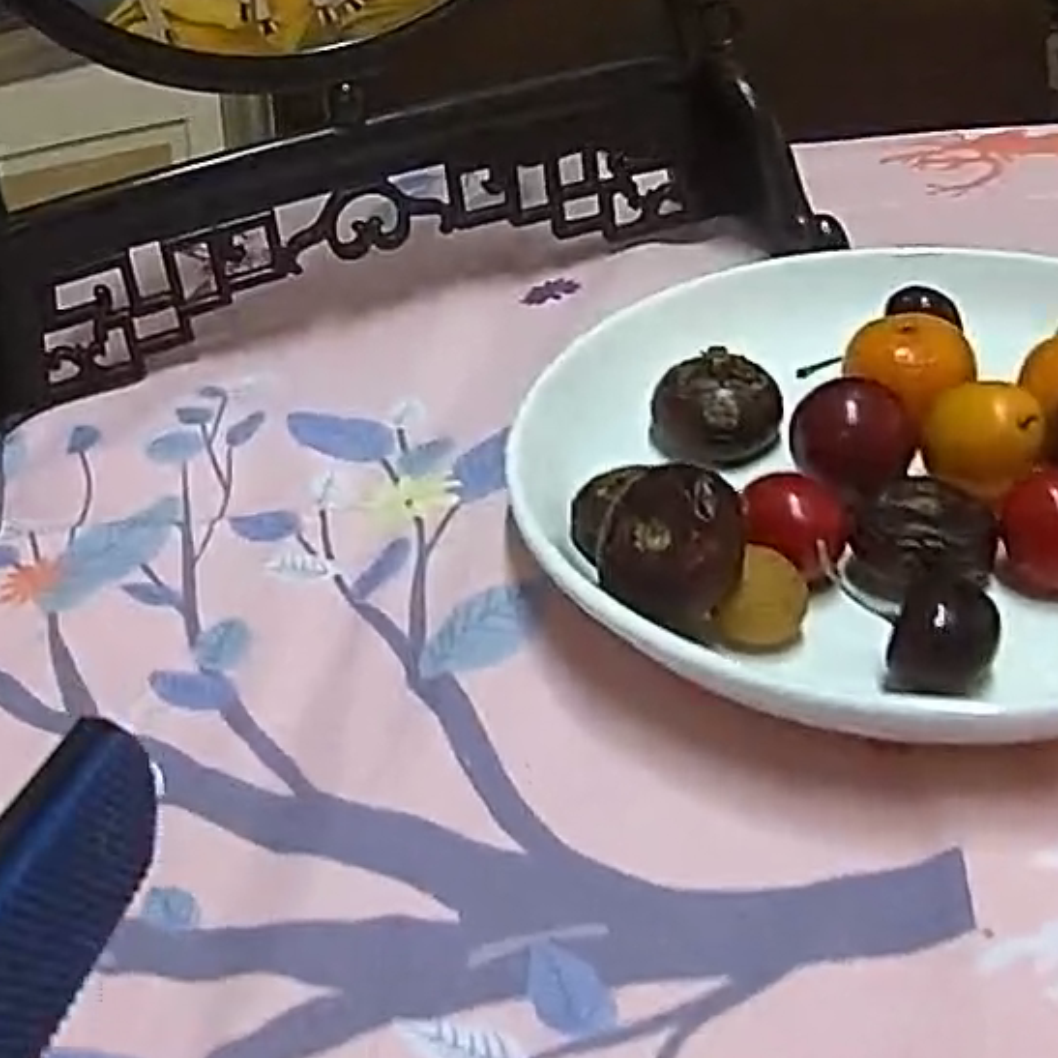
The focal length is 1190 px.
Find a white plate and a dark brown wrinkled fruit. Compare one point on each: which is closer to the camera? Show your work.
White plate: at (581, 420), depth ≈ 37.9 cm
Dark brown wrinkled fruit: at (677, 532), depth ≈ 28.5 cm
Comparison: 28.5 < 37.9
Closer to the camera: dark brown wrinkled fruit
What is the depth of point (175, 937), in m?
0.24
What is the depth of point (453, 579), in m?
0.34
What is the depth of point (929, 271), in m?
0.45
